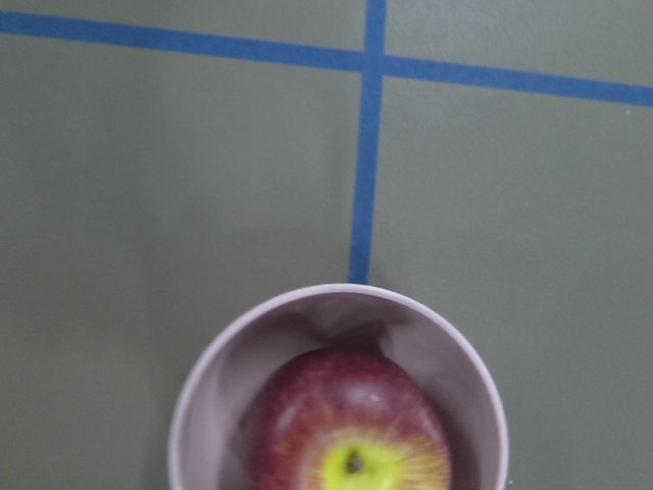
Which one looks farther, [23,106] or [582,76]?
[582,76]

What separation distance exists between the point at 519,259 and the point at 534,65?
97mm

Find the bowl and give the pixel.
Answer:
[464, 368]

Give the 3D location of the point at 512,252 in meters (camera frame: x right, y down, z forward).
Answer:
(0.092, 0.003, 0.235)

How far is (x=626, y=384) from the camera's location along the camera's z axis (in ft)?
0.785

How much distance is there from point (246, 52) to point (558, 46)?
0.155 metres

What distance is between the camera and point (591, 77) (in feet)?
0.783

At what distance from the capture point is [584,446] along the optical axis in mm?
237

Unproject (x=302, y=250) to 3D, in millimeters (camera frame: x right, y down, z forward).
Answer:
(-11, 2, 226)

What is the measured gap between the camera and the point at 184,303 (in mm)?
221

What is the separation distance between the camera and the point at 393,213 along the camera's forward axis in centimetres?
23.0

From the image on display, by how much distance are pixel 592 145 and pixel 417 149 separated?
3.54 inches

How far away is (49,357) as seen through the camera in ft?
0.706

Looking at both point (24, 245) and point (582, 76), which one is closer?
point (24, 245)

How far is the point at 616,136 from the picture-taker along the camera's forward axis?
0.786 feet

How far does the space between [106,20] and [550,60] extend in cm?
21.5

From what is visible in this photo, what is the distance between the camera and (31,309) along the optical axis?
21.5cm
